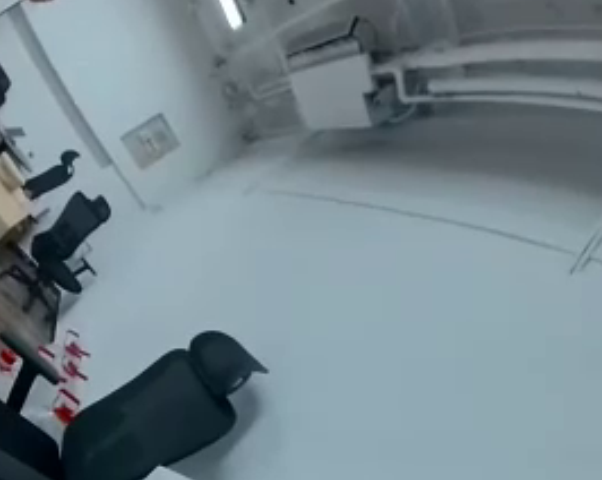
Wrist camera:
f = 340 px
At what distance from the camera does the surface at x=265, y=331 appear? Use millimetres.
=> 1373 millimetres.
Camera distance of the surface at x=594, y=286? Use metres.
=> 0.841 metres.
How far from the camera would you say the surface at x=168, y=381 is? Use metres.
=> 1.080 metres.
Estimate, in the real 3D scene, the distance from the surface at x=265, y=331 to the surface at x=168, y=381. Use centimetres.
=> 43.0 centimetres.
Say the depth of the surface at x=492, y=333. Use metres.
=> 0.874 metres.
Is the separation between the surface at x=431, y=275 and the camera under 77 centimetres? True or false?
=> False.
